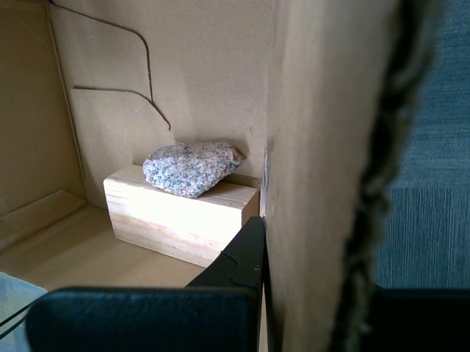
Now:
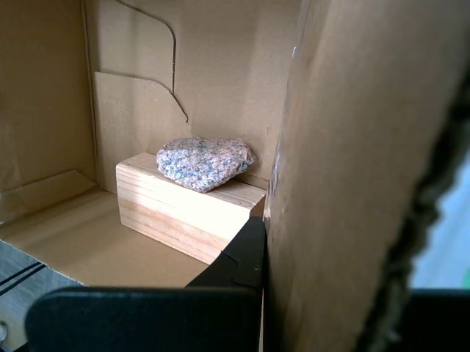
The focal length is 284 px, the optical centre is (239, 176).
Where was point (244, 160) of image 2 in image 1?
moved
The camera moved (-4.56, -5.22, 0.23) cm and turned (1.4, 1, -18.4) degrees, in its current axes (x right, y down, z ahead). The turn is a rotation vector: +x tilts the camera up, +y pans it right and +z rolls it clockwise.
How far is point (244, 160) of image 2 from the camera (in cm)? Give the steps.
In image 1: it moved, so can't triangulate
Estimated depth ~ 22.1 cm
